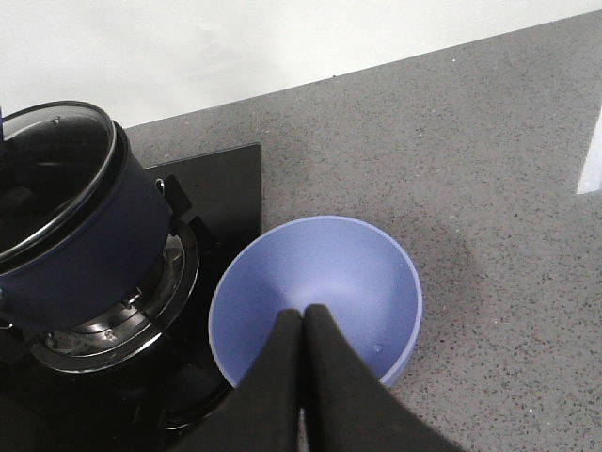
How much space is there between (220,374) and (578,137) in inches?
15.68

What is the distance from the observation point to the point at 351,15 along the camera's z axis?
0.563m

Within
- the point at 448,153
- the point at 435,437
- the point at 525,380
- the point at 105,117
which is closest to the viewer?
the point at 435,437

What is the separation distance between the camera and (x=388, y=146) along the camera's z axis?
502 millimetres

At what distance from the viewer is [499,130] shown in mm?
480

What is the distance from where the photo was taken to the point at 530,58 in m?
0.540

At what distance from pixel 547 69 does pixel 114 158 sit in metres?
0.469

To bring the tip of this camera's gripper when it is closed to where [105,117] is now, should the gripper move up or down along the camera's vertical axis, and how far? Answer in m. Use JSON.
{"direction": "up", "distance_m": 0.111}

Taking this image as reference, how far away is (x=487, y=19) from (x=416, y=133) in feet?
0.694

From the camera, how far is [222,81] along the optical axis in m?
0.606

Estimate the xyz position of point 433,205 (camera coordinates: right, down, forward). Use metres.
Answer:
(0.122, -0.010, 0.437)

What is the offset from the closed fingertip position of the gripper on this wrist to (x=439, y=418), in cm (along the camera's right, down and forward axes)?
(9.2, 10.7, 20.2)

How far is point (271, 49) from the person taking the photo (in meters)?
0.581

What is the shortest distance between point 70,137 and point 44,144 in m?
0.020

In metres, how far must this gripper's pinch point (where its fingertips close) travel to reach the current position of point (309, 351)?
0.027

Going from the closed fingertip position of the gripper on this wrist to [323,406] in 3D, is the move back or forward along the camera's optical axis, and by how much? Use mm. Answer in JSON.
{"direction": "back", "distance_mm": 44}

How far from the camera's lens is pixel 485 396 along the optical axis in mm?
321

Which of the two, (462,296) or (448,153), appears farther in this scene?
(448,153)

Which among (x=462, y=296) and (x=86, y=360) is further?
(x=86, y=360)

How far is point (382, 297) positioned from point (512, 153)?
210 mm

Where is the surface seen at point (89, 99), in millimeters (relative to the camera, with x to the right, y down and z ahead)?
(-277, -151, 599)

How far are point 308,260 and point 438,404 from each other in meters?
0.149

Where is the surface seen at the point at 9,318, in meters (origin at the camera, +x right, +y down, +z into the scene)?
(-0.214, 0.075, 0.338)

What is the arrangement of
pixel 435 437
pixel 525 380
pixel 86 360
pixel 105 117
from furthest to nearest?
pixel 86 360 → pixel 105 117 → pixel 525 380 → pixel 435 437

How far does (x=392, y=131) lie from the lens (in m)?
0.516

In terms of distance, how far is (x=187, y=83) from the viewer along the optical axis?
60.1cm

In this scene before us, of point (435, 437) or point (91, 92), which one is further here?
point (91, 92)
